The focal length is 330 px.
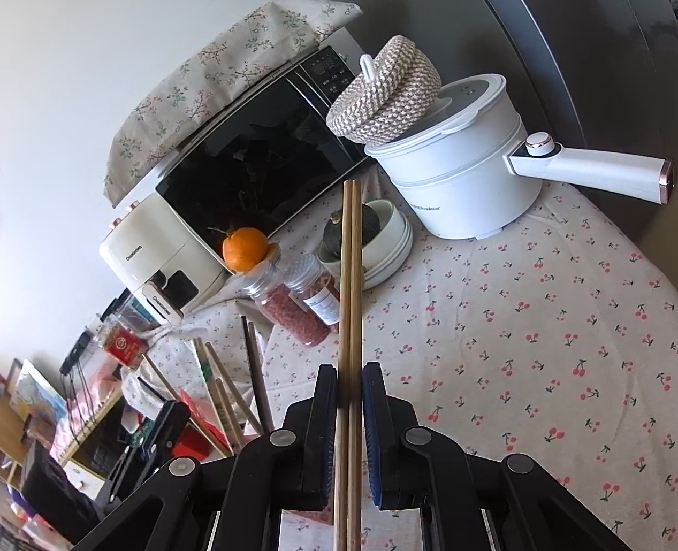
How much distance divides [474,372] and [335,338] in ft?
0.769

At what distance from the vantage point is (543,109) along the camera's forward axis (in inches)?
16.53

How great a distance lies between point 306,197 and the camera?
25.86 inches

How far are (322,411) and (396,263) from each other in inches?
16.53

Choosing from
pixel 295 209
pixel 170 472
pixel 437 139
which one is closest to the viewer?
pixel 170 472

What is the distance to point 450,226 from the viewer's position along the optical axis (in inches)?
17.35

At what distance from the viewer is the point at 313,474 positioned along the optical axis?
69 millimetres

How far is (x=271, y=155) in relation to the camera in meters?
0.603

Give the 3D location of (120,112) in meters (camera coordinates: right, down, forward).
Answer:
(-0.645, -0.487, 0.726)

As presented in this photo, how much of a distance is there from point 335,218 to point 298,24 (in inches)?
15.27

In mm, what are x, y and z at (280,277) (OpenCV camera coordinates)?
(-83, 2, 467)

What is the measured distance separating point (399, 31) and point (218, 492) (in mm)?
801

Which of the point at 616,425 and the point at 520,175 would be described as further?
the point at 520,175

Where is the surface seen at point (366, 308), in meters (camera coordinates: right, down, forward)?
(0.042, 0.051, 0.498)

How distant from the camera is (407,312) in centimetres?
43.7

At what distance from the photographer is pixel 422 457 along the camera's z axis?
69 mm

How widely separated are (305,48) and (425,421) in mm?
626

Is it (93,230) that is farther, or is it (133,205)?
(93,230)

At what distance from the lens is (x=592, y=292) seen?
267 millimetres

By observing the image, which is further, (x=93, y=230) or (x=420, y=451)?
(x=93, y=230)

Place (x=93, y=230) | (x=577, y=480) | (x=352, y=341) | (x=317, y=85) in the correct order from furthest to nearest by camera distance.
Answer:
(x=93, y=230)
(x=317, y=85)
(x=577, y=480)
(x=352, y=341)

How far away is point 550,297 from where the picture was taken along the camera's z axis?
30.2 cm

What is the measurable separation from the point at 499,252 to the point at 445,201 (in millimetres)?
100
